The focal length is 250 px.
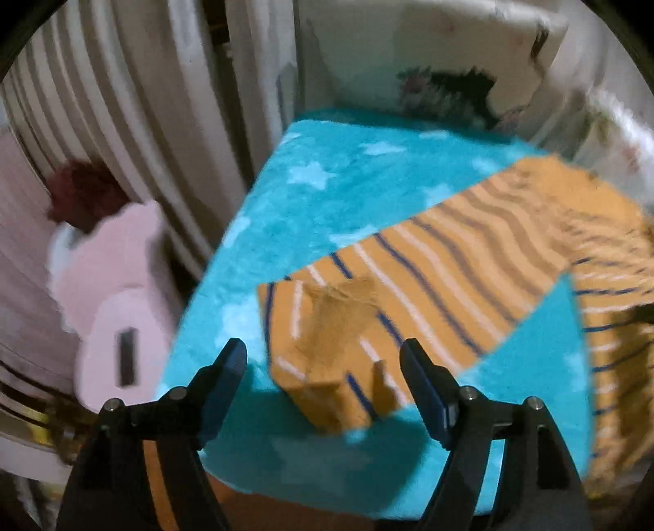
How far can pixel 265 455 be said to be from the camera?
0.125m

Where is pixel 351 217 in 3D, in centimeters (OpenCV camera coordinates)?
(2.5, -5.1, 22.3)

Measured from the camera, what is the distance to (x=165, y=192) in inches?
22.31

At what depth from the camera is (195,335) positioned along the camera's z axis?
0.175 metres

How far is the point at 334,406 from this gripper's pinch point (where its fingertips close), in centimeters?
4.8

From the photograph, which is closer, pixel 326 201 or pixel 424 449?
pixel 424 449

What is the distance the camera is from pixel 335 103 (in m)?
0.347

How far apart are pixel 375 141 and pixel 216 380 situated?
1.043ft

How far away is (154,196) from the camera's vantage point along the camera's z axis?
0.593 meters

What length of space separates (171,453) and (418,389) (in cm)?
8.9

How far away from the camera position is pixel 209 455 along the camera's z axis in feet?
0.409

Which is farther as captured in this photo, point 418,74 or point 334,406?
point 418,74

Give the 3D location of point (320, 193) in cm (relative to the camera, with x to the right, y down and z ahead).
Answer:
(-0.4, -7.9, 24.1)

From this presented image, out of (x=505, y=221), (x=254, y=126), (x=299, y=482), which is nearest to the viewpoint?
(x=299, y=482)

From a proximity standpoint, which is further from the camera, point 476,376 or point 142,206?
point 142,206

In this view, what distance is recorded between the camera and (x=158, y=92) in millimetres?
325

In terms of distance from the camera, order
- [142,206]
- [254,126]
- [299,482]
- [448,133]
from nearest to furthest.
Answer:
[299,482] < [448,133] < [254,126] < [142,206]

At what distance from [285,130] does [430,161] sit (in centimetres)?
22.5

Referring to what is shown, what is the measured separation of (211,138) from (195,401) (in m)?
0.461

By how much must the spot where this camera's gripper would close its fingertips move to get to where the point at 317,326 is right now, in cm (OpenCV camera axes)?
(-0.4, 0.1, 3.4)

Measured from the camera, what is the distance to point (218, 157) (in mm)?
421

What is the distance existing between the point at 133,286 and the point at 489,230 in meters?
0.796

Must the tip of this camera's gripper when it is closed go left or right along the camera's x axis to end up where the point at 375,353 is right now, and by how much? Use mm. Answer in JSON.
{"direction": "right", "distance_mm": 33}

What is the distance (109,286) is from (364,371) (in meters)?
0.791

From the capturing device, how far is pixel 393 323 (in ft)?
0.543

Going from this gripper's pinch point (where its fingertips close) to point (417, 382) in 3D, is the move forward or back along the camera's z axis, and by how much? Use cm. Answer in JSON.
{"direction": "back", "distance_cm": 4.1}

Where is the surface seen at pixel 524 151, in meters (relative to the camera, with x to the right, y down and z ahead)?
(0.334, -0.204, 0.284)
